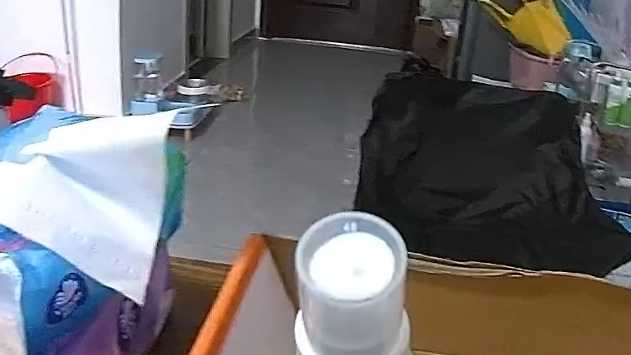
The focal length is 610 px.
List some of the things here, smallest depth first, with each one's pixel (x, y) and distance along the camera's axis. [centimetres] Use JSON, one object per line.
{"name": "clear plastic container", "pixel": [576, 81], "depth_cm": 176.4}
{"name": "clear plastic container", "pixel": [149, 83], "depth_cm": 249.4}
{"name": "cardboard box", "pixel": [431, 43], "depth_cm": 381.5}

